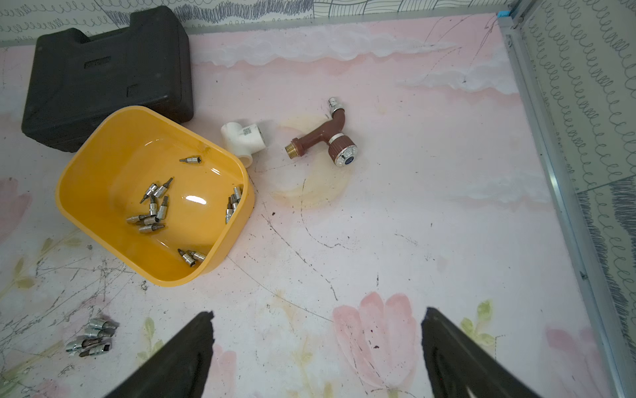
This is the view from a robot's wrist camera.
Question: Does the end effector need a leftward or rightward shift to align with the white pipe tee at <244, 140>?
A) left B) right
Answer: A

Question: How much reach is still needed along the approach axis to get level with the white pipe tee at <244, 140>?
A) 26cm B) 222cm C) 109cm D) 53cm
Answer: A

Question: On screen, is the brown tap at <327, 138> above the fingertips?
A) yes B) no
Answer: A

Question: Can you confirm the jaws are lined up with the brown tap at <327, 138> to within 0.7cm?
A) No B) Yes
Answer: A

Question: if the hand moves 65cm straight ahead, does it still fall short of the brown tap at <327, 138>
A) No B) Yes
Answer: A

